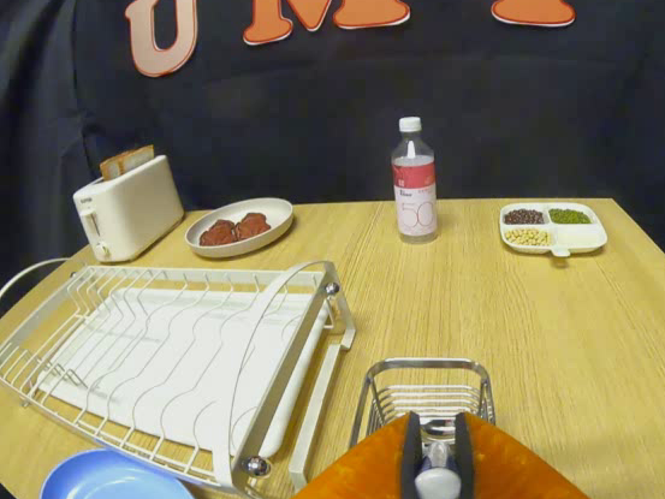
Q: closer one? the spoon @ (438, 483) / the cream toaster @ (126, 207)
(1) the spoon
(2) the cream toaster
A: (1) the spoon
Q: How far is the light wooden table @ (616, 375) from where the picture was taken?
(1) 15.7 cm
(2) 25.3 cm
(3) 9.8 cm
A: (2) 25.3 cm
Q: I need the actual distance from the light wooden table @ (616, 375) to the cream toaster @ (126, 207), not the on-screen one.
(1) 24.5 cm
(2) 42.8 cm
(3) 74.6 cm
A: (3) 74.6 cm
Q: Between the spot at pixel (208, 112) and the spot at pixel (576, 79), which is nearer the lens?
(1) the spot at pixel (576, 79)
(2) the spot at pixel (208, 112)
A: (1) the spot at pixel (576, 79)
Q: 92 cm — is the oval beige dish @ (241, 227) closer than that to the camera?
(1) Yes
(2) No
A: (1) Yes
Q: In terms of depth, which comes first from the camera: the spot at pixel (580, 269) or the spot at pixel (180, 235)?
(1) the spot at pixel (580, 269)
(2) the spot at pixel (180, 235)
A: (1) the spot at pixel (580, 269)
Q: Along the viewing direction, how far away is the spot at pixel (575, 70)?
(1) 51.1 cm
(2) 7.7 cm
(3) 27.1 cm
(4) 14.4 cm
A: (1) 51.1 cm
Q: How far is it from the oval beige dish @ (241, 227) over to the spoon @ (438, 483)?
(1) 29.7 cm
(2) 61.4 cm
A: (2) 61.4 cm
